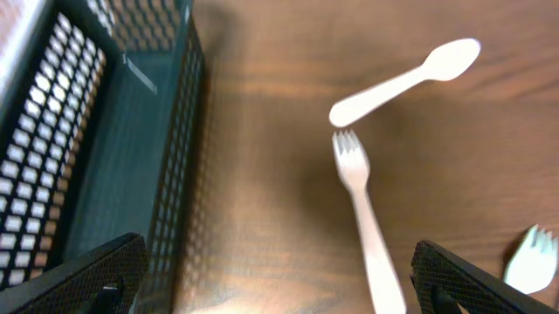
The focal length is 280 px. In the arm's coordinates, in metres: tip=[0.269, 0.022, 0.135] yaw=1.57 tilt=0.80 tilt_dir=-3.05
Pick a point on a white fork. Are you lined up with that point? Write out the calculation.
White fork: at (352, 160)
Spot straight below the gripper: (293, 262)
Error right in the picture ≈ 0.053 m
Error up in the picture ≈ 0.084 m
Picture right, in the arm's axes = (cos(yaw), sin(yaw)) = (cos(1.57), sin(1.57)) = (0.001, 1.000)
Picture up, in the arm's axes = (-sin(yaw), cos(yaw)) = (-1.000, 0.001)
Move = error right × picture right + error up × picture up = 0.053 × (0.001, 1.000) + 0.084 × (-1.000, 0.001) = (-0.084, 0.053) m
Goal = tip + move = (0.269, 0.022) + (-0.084, 0.053) = (0.185, 0.075) m
Distance to move = √((-0.084)² + 0.053²) = 0.099 m
Lined up (within 0.02 m)? 0.099 ≥ 0.02, so no
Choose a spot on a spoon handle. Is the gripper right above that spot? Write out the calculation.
Spoon handle: at (350, 109)
Spot straight below the gripper: (293, 262)
Error right in the picture ≈ 0.056 m
Error up in the picture ≈ 0.138 m
Picture right, in the arm's axes = (cos(yaw), sin(yaw)) = (cos(1.57), sin(1.57)) = (0.001, 1.000)
Picture up, in the arm's axes = (-sin(yaw), cos(yaw)) = (-1.000, 0.001)
Move = error right × picture right + error up × picture up = 0.056 × (0.001, 1.000) + 0.138 × (-1.000, 0.001) = (-0.138, 0.056) m
Goal = tip + move = (0.269, 0.022) + (-0.138, 0.056) = (0.131, 0.078) m
Distance to move = √((-0.138)² + 0.056²) = 0.149 m
Lined up (within 0.02 m)? 0.149 ≥ 0.02, so no
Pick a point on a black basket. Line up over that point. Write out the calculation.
Black basket: at (100, 107)
Spot straight below the gripper: (293, 262)
Error right in the picture ≈ -0.193 m
Error up in the picture ≈ 0.144 m
Picture right, in the arm's axes = (cos(yaw), sin(yaw)) = (cos(1.57), sin(1.57)) = (0.001, 1.000)
Picture up, in the arm's axes = (-sin(yaw), cos(yaw)) = (-1.000, 0.001)
Move = error right × picture right + error up × picture up = -0.193 × (0.001, 1.000) + 0.144 × (-1.000, 0.001) = (-0.144, -0.193) m
Goal = tip + move = (0.269, 0.022) + (-0.144, -0.193) = (0.125, -0.171) m
Distance to move = √((-0.144)² + (-0.193)²) = 0.241 m
Lined up already (within 0.02 m)? 0.241 ≥ 0.02, so no
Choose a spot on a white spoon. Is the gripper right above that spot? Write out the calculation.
White spoon: at (451, 58)
Spot straight below the gripper: (293, 262)
Error right in the picture ≈ 0.159 m
Error up in the picture ≈ 0.191 m
Picture right, in the arm's axes = (cos(yaw), sin(yaw)) = (cos(1.57), sin(1.57)) = (0.001, 1.000)
Picture up, in the arm's axes = (-sin(yaw), cos(yaw)) = (-1.000, 0.001)
Move = error right × picture right + error up × picture up = 0.159 × (0.001, 1.000) + 0.191 × (-1.000, 0.001) = (-0.191, 0.159) m
Goal = tip + move = (0.269, 0.022) + (-0.191, 0.159) = (0.078, 0.181) m
Distance to move = √((-0.191)² + 0.159²) = 0.249 m
Lined up (within 0.02 m)? 0.249 ≥ 0.02, so no
